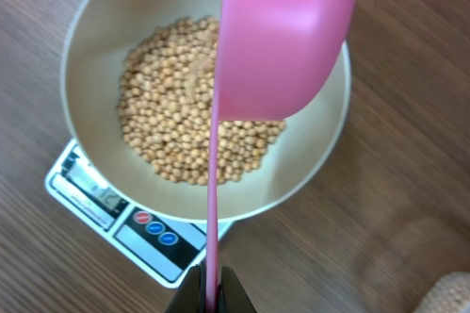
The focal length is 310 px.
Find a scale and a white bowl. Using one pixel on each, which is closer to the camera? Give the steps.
Scale: at (161, 241), depth: about 26.1 cm
White bowl: at (113, 23), depth: about 19.9 cm
Comparison: 19.9 < 26.1
Closer: white bowl
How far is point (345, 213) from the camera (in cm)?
27.6
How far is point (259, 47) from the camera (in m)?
0.102
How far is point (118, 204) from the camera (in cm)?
26.1
